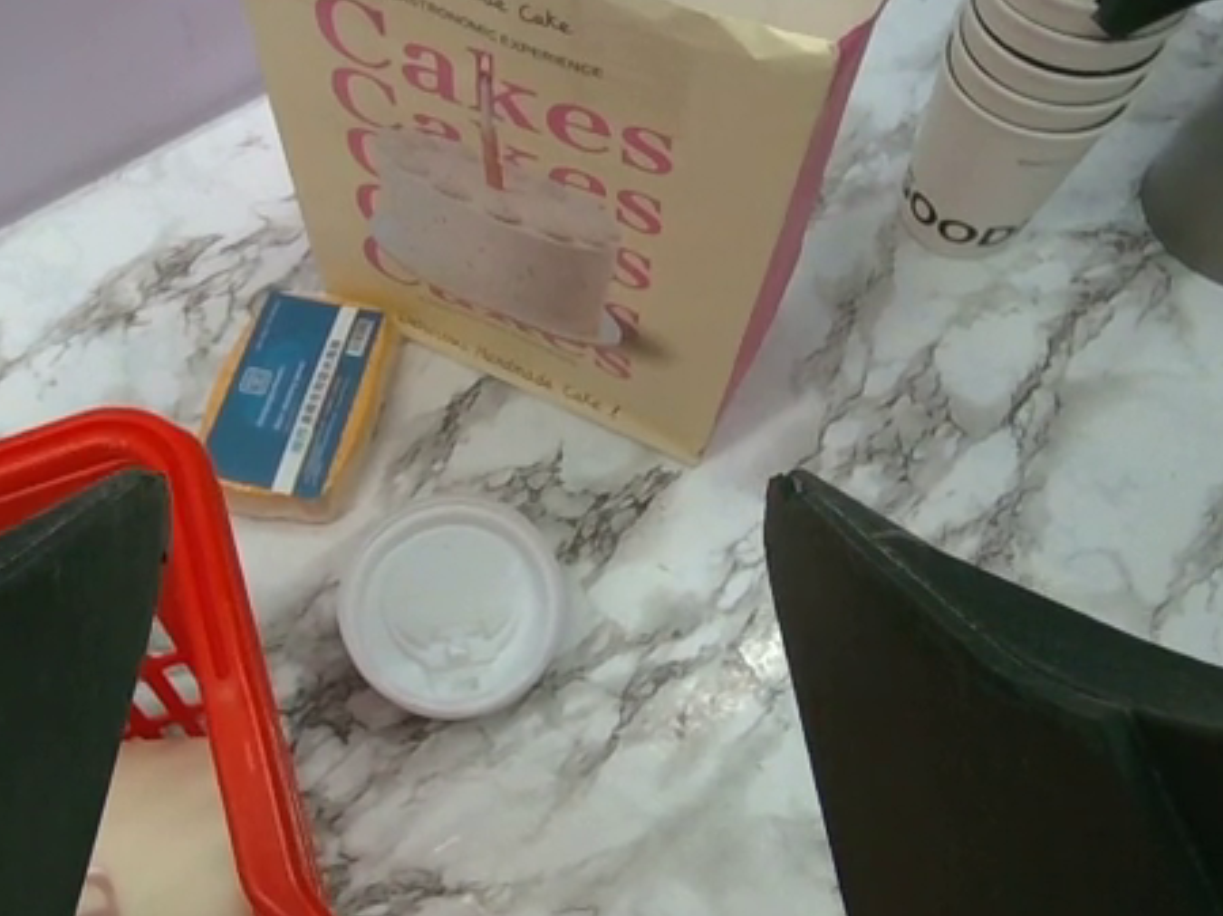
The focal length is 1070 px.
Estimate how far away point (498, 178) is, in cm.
39.8
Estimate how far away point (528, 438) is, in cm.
52.2
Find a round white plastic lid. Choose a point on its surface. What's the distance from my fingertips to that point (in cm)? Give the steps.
Where the fingertips would meet: pixel (461, 498), depth ~ 14.9 cm
Round white plastic lid: pixel (455, 593), depth ~ 44.6 cm
Forward = object depth - fingertip depth = 44.6 - 14.9 = 29.7 cm
Right of the fingertips ~ -1.5 cm
Down from the fingertips ~ 7.8 cm
Distance = sqrt(forward**2 + right**2 + down**2) = sqrt(29.7**2 + (-1.5)**2 + 7.8**2) = 30.7 cm
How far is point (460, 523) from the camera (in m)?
0.463
